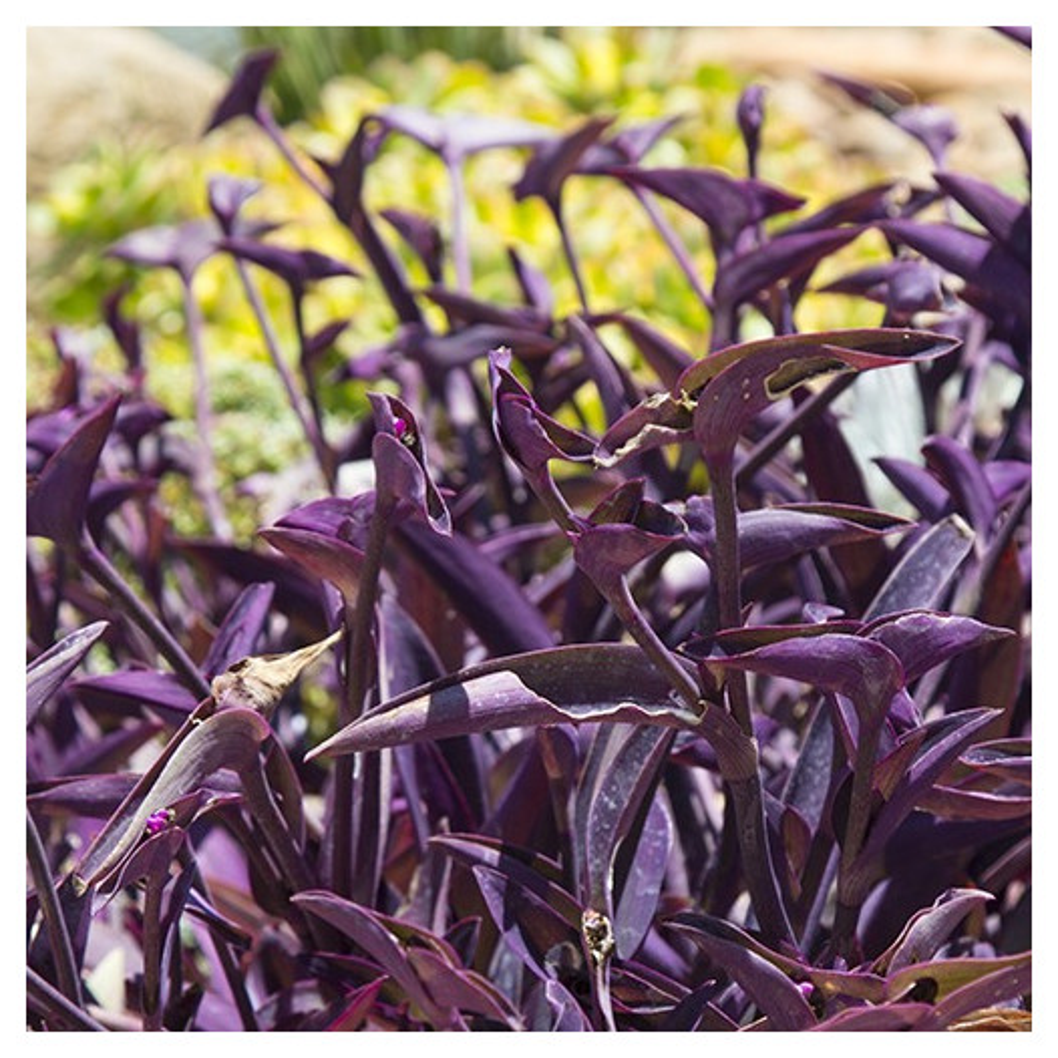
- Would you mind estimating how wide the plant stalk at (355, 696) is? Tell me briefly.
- I'd put it at 7 millimeters.
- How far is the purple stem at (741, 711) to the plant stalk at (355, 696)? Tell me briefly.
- Estimated: 116 millimeters.
